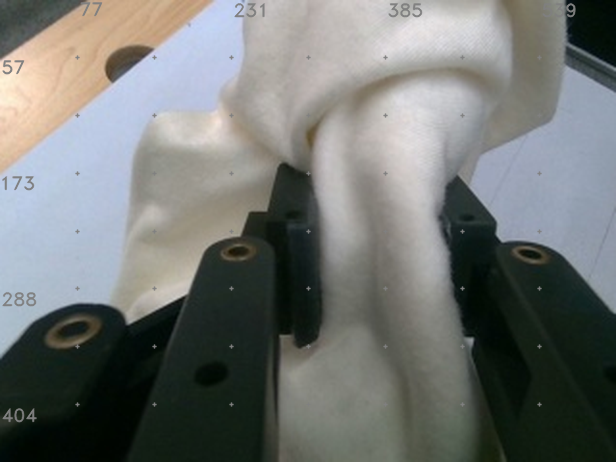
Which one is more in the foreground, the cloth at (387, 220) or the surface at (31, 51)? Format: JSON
{"result": "cloth at (387, 220)"}

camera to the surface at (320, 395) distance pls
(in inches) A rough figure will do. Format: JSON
{"result_in": 4}

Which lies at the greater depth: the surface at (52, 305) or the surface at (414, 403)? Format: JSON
{"result": "surface at (52, 305)"}

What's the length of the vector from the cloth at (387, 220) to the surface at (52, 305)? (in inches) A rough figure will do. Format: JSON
{"result_in": 10}

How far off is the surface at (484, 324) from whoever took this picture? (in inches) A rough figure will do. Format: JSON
{"result_in": 3}

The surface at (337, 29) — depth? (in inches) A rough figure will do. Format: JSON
{"result_in": 4}

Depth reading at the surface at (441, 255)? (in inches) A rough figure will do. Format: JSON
{"result_in": 3}

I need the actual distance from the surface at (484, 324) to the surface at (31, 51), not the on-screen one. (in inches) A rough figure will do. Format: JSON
{"result_in": 17}

